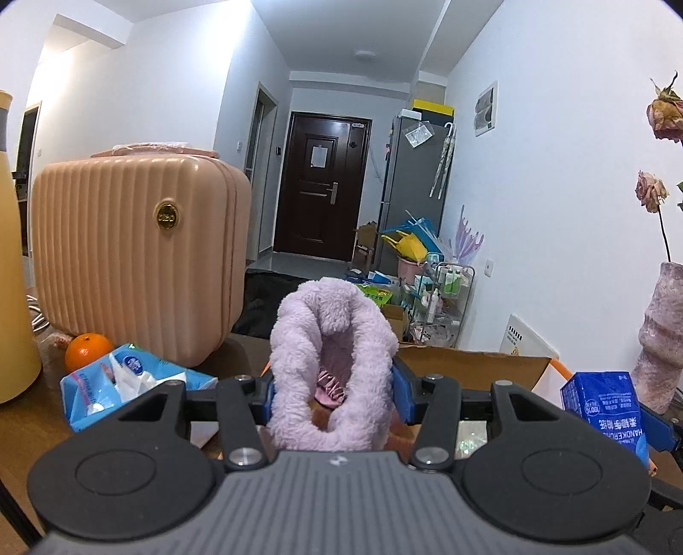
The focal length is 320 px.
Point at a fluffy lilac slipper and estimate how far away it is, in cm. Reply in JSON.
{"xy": [299, 363], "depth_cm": 12.0}
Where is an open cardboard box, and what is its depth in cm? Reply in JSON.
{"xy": [470, 367], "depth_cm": 34.2}
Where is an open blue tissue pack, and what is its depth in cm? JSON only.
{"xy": [124, 384], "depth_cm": 19.9}
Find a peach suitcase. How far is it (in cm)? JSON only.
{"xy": [137, 261], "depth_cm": 28.0}
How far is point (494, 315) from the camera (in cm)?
149.9
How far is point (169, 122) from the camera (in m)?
2.176
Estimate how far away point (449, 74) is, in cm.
279.0
